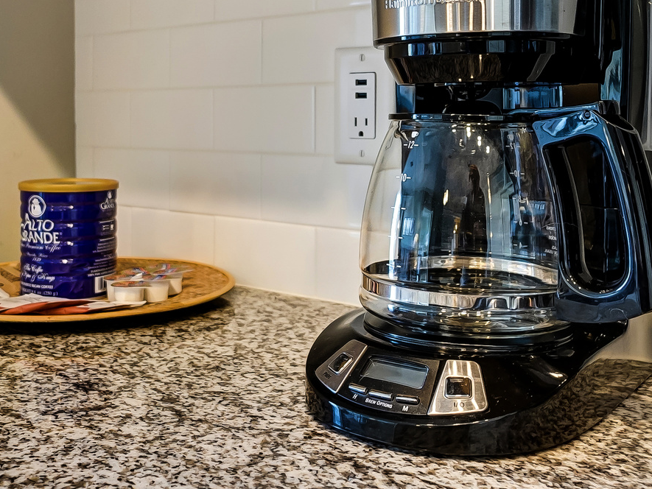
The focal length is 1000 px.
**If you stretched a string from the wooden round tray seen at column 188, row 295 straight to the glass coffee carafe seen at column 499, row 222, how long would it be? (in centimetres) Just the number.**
37.4

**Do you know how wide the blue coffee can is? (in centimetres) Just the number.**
11.0

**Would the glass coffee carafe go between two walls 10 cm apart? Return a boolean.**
false

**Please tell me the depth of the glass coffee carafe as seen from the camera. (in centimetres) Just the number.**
68.5

